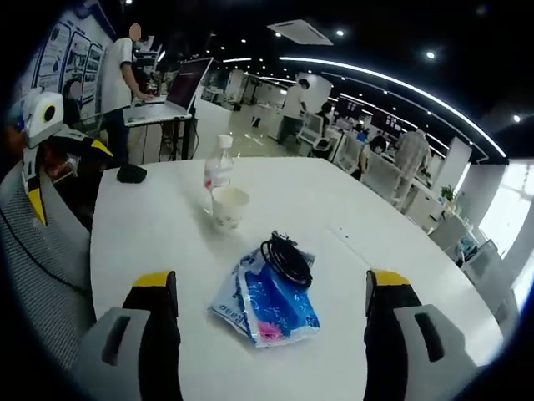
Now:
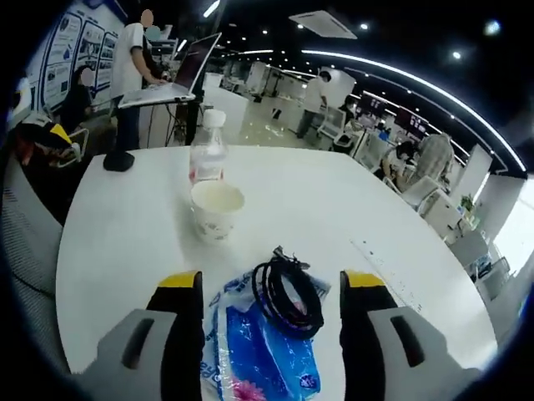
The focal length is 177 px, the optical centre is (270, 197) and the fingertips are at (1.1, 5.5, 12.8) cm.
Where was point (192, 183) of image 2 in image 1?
[208, 189]
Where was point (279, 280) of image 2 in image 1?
[280, 251]
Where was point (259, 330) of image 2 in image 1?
[272, 283]
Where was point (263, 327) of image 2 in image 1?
[275, 280]
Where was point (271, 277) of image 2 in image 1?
[274, 249]
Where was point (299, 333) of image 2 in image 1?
[300, 285]
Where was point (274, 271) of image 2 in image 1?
[274, 246]
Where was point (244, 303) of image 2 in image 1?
[257, 268]
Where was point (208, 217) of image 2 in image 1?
[225, 211]
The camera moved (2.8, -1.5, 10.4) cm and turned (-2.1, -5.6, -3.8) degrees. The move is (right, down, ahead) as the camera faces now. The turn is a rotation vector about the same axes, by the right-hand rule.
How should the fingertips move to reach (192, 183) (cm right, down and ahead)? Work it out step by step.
Same point in image 1: (208, 189)
Lens distortion: small
With the camera's turn undone = (208, 189) rotated by (2.1, 5.6, 3.8) degrees = (228, 179)
Shift in x = 228 − 192 = 36 px
Pixels from centre = 228 − 270 = -42 px
Depth = (focal length × move right − pixels from centre × move ahead) / shift = (177 × 2.8 − (-42) × 10.4) / 36 = (495.6 − (-436.8)) / 36 = 932.4 / 36 = 25.9 cm
Right of the camera ≈ -12.3 cm
Down from the camera ≈ -2.2 cm
From the fingertips = (right, down, depth) − fingertips = (-12.3, -2.2, 25.9) − (1.1, 5.5, 12.8) = (-13.4, -7.7, 13.1) cm
Is that point where the fingertips would close? no
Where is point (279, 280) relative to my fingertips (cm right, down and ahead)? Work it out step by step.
Same point in image 1: (280, 251)
Lens distortion: too large to triangulate
Depth ≈ 19.4 cm
Right of the camera ≈ 1.1 cm
Down from the camera ≈ 9.9 cm
From the fingertips = (right, down, depth) − fingertips = (1.1, 9.9, 19.4) − (1.1, 5.5, 12.8) = (0.0, 4.4, 6.6) cm
Is that point where the fingertips would close? no
